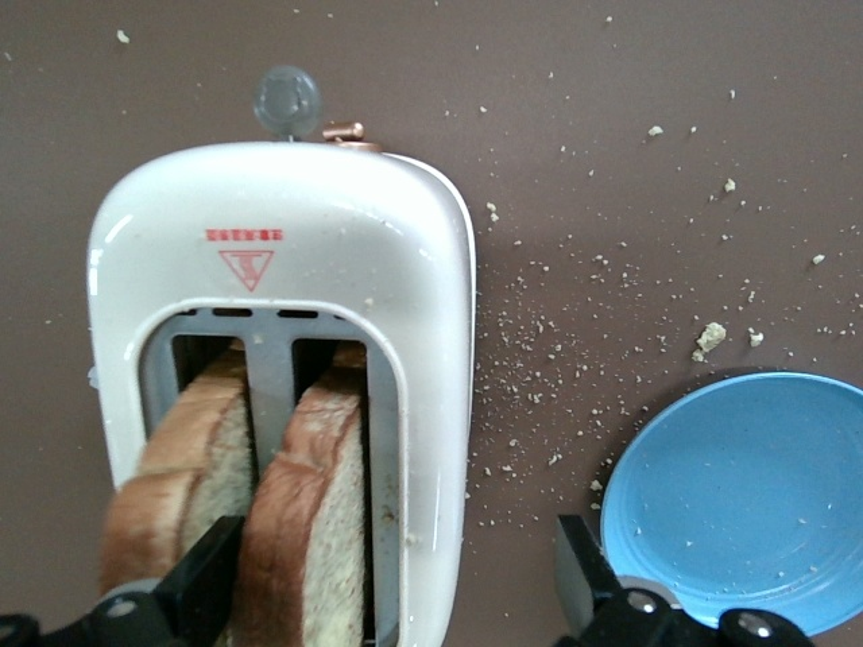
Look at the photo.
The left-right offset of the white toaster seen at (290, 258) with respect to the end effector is 3.4 centimetres left.
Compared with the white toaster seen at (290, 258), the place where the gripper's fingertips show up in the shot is lower.
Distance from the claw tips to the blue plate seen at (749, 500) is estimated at 29.0 centimetres.
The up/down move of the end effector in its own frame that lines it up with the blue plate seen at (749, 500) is 6.8 centimetres down.
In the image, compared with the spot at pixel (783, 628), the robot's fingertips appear higher.
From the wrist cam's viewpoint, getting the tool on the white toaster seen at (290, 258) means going up.
